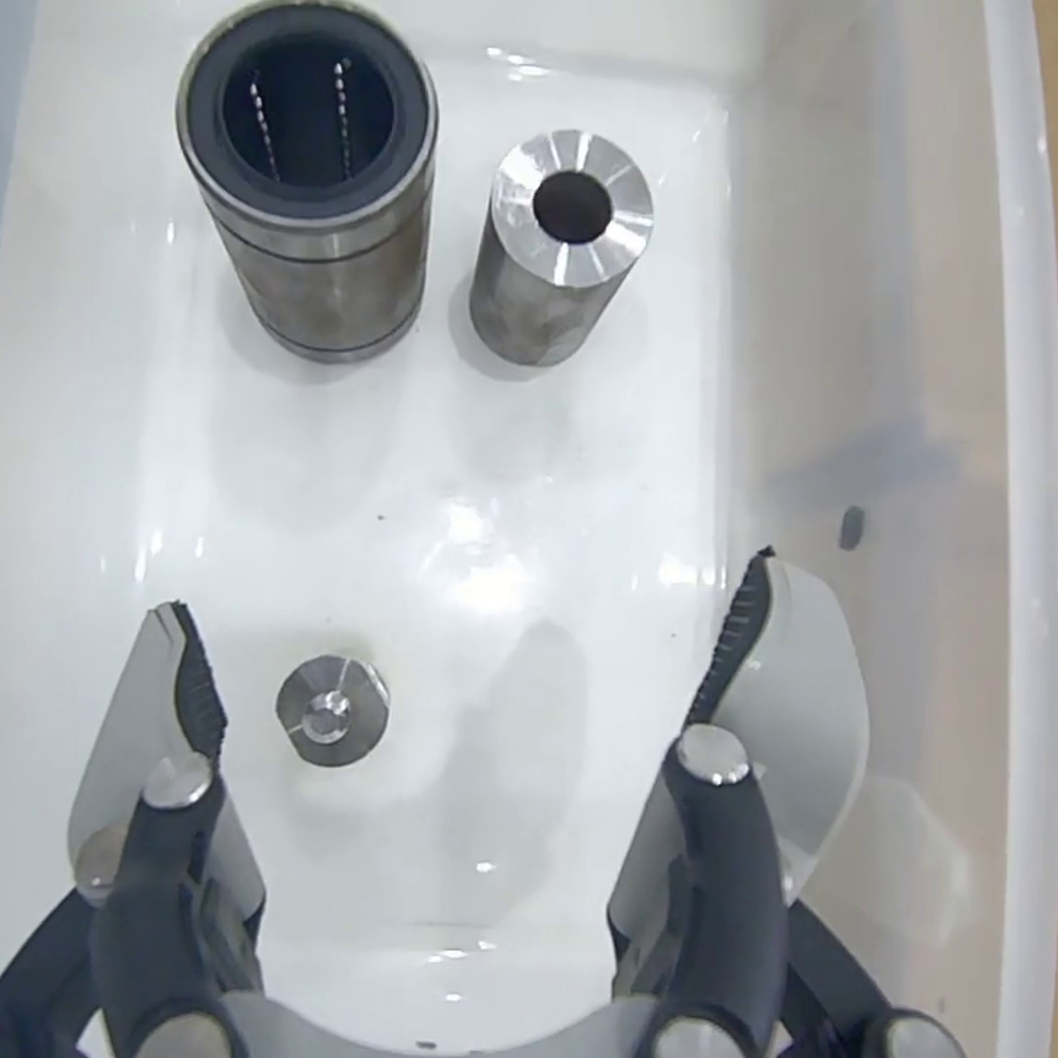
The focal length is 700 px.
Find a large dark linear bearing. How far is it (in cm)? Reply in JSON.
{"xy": [308, 218], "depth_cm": 13.1}
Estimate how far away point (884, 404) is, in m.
0.145
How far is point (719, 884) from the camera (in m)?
0.073
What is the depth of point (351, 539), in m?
0.198
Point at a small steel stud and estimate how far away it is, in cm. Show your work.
Pixel: (331, 708)
Edges: (307, 659), (361, 757)
Span in pixels = sqrt((361 - 307)^2 + (757 - 659)^2) = 112 px
Physical span ≈ 2.9 cm
Depth = focal length * physical span / span in pixels = 700 * 2.9 / 112 = 18.1 cm
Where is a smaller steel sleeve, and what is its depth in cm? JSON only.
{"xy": [560, 248], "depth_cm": 15.3}
